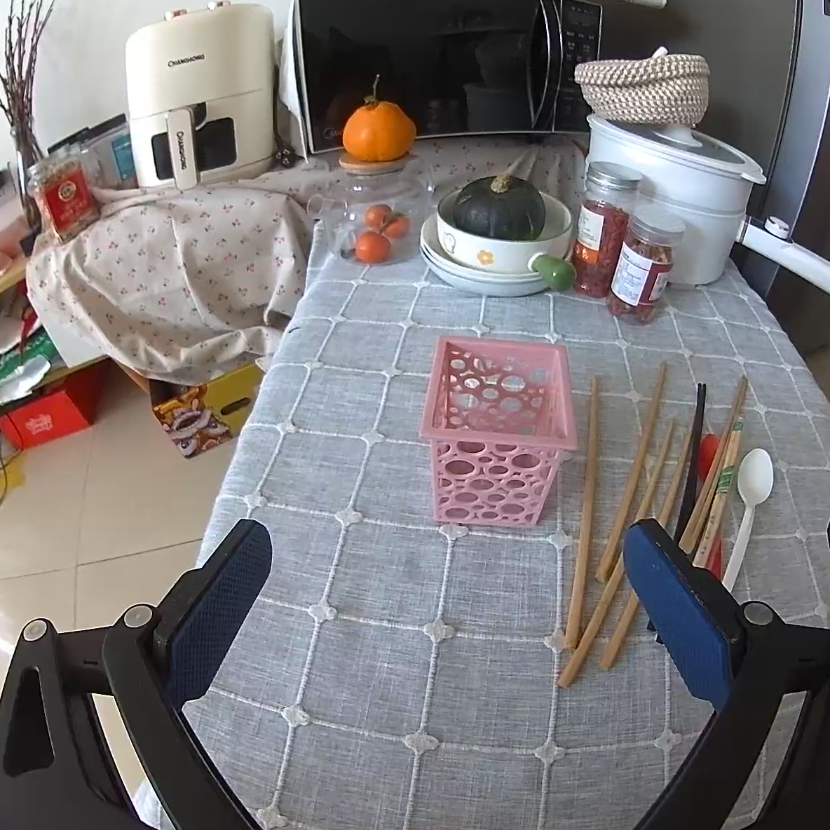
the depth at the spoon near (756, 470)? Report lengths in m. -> 0.290 m
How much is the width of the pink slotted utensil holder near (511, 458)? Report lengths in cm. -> 7.7 cm
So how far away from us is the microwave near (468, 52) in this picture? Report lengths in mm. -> 461 mm
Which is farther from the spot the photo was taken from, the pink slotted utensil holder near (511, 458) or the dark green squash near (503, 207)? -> the dark green squash
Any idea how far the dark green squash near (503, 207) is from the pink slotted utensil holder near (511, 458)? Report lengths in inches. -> 11.6 in
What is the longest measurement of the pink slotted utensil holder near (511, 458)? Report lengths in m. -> 0.119 m
